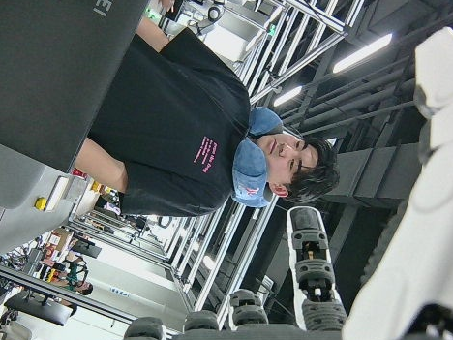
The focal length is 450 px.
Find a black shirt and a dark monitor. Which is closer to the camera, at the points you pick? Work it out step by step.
Black shirt: at (171, 118), depth ≈ 110.4 cm
Dark monitor: at (15, 60), depth ≈ 59.2 cm
Comparison: 59.2 < 110.4
Answer: dark monitor
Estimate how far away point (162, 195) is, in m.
1.14
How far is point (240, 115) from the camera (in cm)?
121.2
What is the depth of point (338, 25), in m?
2.27
